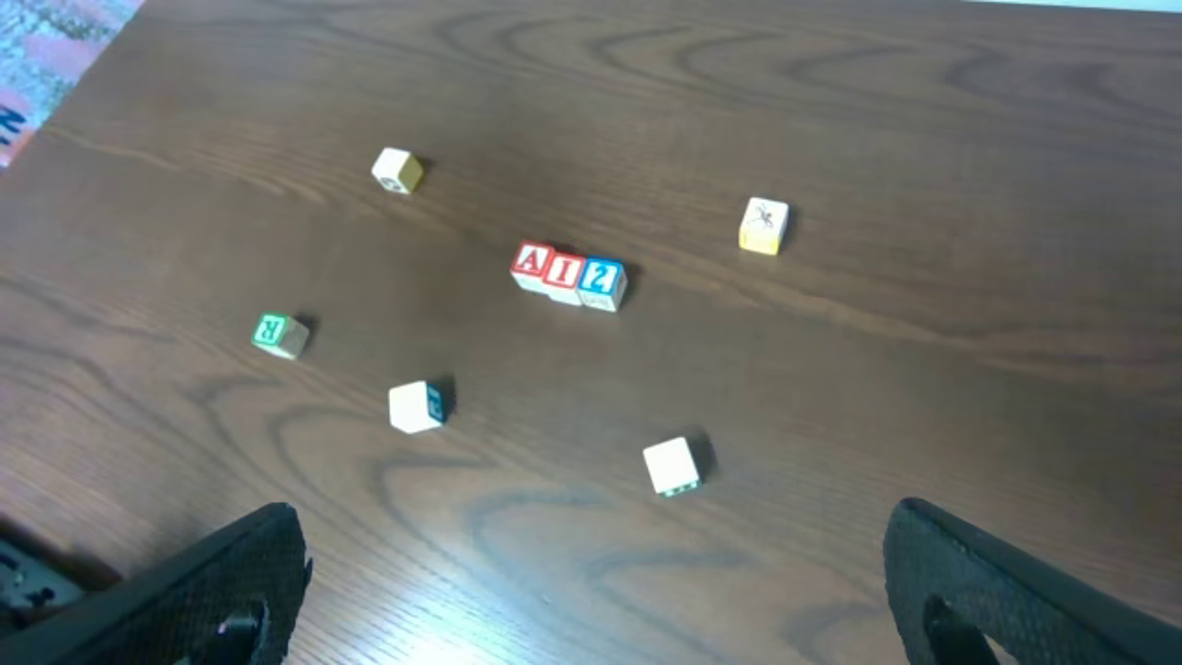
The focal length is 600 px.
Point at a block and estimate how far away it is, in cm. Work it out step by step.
Pixel: (765, 218)
Edge pixels: (758, 252), (769, 200)
Size in the image = √((769 - 758)² + (252 - 200)²) = 53 px
Physical size ≈ 4.1 cm
Depth = focal length · physical size / size in the image = 600 · 4.1 / 53 = 46.4 cm
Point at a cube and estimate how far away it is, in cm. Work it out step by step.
Pixel: (281, 333)
Edge pixels: (258, 323), (304, 346)
Size in the image = √((304 - 258)² + (346 - 323)²) = 51 px
Physical size ≈ 4.3 cm
Depth = focal length · physical size / size in the image = 600 · 4.3 / 51 = 50.6 cm
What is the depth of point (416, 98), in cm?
64.7
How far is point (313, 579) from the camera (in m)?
0.457
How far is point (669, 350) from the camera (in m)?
0.468
